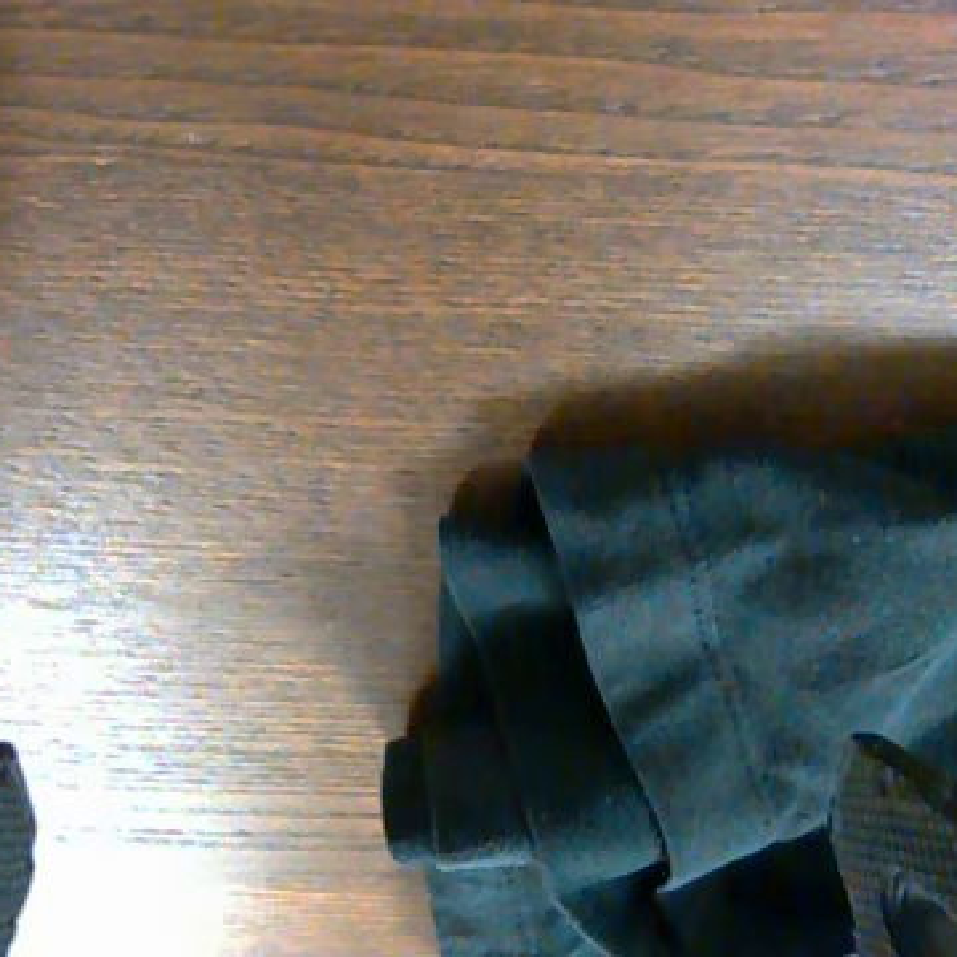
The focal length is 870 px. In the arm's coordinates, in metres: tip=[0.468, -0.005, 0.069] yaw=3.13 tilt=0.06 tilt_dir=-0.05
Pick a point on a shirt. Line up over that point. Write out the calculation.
Shirt: at (703, 668)
Spot straight below the gripper: (456, 486)
Offset right in the picture: about 0.045 m
Offset up in the picture: about -0.024 m
Picture right, in the arm's axes = (cos(yaw), sin(yaw)) = (cos(3.13), sin(3.13)) = (-1.000, 0.012)
Picture up, in the arm's axes = (-sin(yaw), cos(yaw)) = (-0.012, -1.000)
Move = offset right * picture right + offset up * picture up = 0.045 * (-1.000, 0.012) + (-0.024) * (-0.012, -1.000) = (-0.045, 0.025) m
Target = tip + move = (0.468, -0.005) + (-0.045, 0.025) = (0.423, 0.020) m
Distance to move = sqrt((-0.045)^2 + 0.025^2) = 0.051 m
Already lined up (within 0.02 m)? 0.051 >= 0.02, so no
